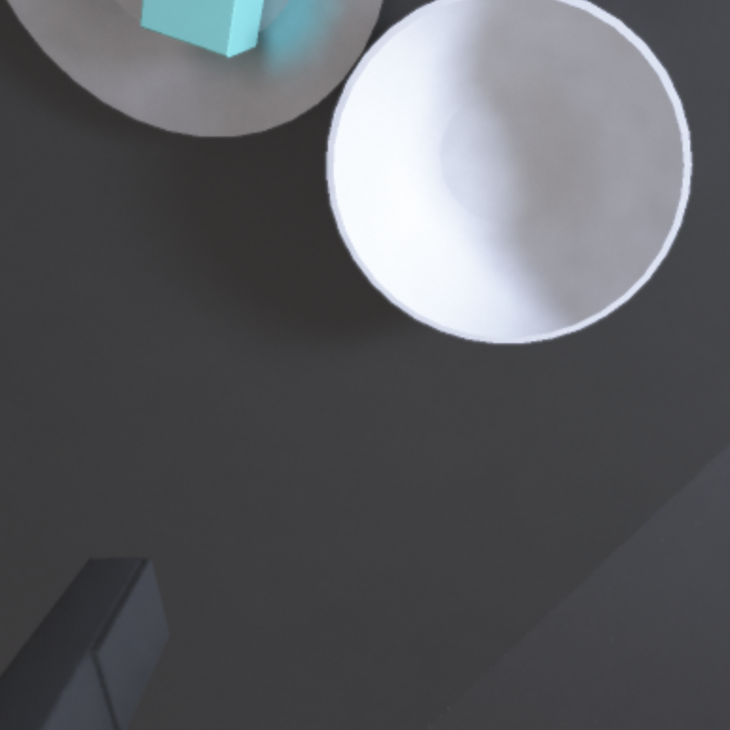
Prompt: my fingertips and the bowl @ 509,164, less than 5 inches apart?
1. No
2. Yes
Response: 1

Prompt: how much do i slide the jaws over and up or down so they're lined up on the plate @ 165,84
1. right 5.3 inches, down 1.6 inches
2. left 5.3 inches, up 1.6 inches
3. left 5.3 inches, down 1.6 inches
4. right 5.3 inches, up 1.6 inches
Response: 2

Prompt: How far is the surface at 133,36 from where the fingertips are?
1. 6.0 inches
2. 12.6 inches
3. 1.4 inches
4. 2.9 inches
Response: 2

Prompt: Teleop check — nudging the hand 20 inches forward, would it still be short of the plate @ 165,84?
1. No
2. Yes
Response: 1

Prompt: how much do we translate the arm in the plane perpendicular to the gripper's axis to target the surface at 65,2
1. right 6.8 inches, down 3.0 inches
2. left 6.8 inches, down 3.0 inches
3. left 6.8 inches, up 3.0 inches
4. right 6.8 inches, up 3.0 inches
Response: 3

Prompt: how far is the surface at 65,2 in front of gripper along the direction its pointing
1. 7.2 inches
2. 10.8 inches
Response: 2

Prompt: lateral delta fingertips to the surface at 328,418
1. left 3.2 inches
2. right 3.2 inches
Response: 1

